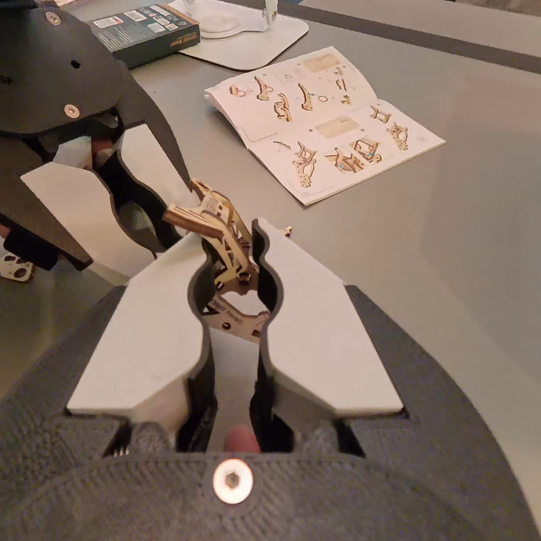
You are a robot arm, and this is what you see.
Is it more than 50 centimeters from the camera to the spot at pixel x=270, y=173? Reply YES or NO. NO
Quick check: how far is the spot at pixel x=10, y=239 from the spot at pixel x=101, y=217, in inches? About 1.9 inches.
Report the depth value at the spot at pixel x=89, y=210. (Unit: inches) The spot at pixel x=89, y=210 sits about 4.9 inches away.
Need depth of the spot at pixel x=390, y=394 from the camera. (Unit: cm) It's 7.1 centimeters away.
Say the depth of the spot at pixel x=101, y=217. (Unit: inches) About 5.1 inches from the camera.
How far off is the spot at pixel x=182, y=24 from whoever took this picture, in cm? Looks like 37.8 centimeters.
